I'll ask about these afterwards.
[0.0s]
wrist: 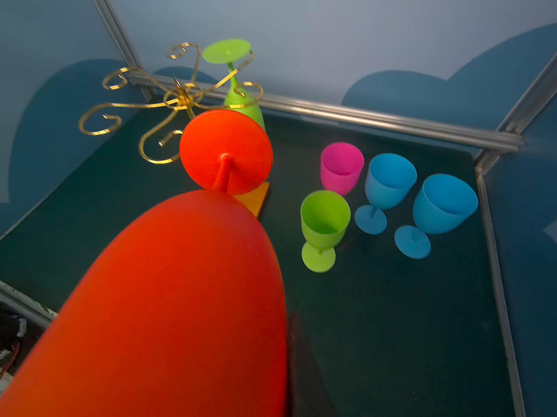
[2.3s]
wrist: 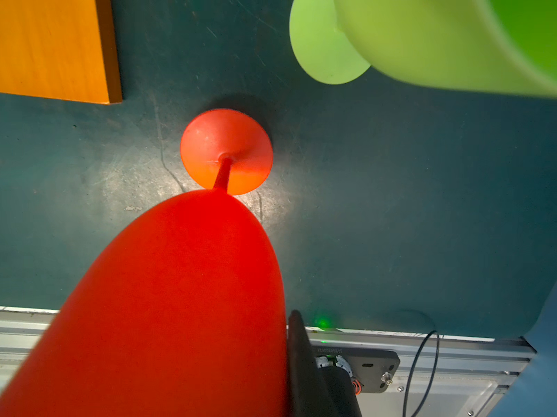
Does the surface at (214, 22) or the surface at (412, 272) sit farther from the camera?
Ranking the surface at (214, 22) and the surface at (412, 272) by depth, the farther comes out as the surface at (412, 272).
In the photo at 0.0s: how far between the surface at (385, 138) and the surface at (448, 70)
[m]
A string stretched from the surface at (385, 138) to the surface at (448, 70) would measure 0.212 m.
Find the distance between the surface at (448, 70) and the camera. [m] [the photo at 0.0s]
From where the picture was taken, the surface at (448, 70) is about 0.535 m away.
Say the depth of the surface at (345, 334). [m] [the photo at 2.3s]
The distance from the camera to the surface at (345, 334) is 0.313 m.
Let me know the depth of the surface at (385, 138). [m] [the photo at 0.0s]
The surface at (385, 138) lies at roughly 0.701 m from the camera.
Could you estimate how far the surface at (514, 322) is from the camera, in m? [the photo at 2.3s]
Seen from the camera, the surface at (514, 322) lies at a depth of 0.325 m.
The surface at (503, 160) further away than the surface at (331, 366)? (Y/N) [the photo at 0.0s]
Y
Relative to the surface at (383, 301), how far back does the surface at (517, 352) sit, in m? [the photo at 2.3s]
Relative to the surface at (383, 301), the surface at (517, 352) is further back by 0.061 m.
